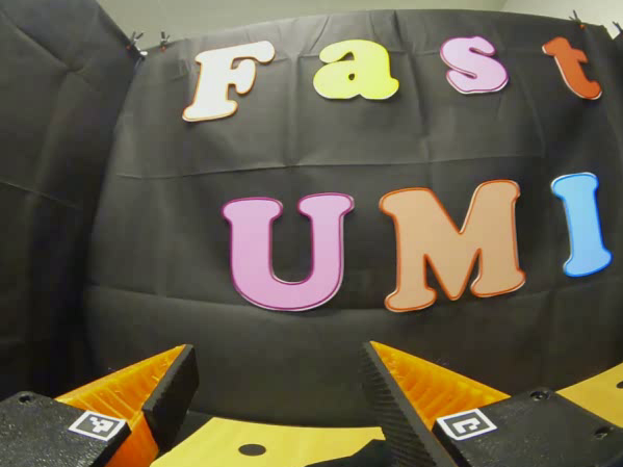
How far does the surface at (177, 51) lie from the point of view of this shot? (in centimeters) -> 98.8 cm
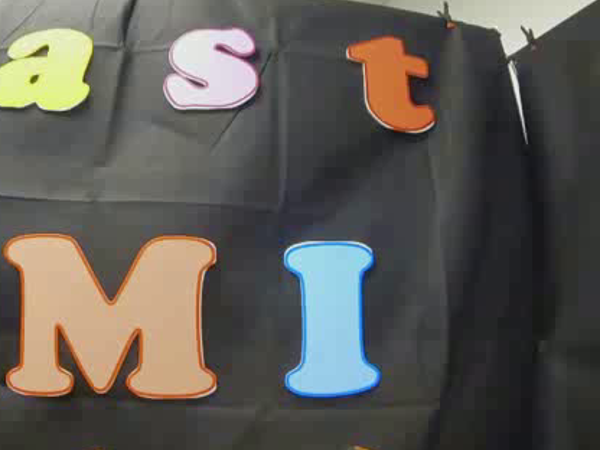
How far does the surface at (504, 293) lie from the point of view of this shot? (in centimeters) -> 100.8 cm
